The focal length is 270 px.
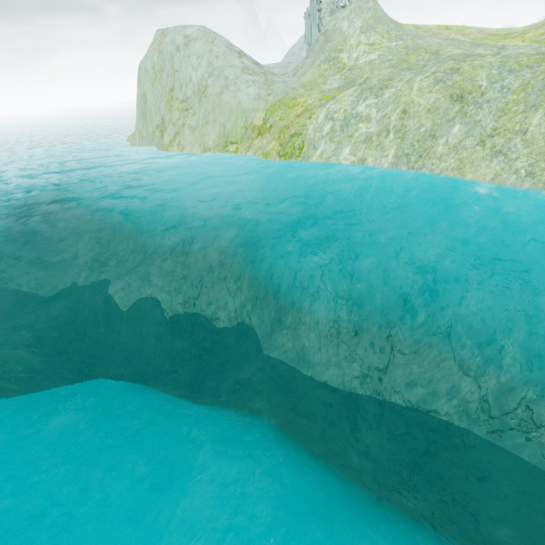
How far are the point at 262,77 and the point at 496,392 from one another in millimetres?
23584

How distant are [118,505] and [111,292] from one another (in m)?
15.6

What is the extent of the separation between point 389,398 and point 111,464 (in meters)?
9.21

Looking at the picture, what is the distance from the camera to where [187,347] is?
15.9m

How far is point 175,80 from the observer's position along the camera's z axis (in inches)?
893

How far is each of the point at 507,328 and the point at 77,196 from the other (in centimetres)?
3334

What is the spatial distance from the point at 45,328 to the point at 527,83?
1045 inches

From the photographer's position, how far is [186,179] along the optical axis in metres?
19.6

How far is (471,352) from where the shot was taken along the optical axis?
9.05 m

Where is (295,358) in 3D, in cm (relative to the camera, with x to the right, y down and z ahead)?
(101, 369, 1175)

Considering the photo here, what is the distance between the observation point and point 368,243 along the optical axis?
11555mm

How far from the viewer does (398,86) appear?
13.8 m

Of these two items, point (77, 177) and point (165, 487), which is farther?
point (77, 177)

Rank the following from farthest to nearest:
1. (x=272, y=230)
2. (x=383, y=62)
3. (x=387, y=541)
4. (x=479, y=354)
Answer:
(x=383, y=62), (x=272, y=230), (x=479, y=354), (x=387, y=541)

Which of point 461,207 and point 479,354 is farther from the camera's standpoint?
point 461,207

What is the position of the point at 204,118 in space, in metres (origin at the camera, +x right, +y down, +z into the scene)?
(-5.21, -11.82, 20.95)

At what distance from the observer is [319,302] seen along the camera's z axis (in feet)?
37.3

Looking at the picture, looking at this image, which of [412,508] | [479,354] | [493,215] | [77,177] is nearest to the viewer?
[412,508]

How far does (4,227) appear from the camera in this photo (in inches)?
947

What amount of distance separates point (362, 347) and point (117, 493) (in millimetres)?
8878

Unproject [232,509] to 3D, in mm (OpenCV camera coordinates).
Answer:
(-598, 3583, 4117)

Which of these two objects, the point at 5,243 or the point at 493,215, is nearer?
the point at 493,215

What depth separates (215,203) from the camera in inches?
709
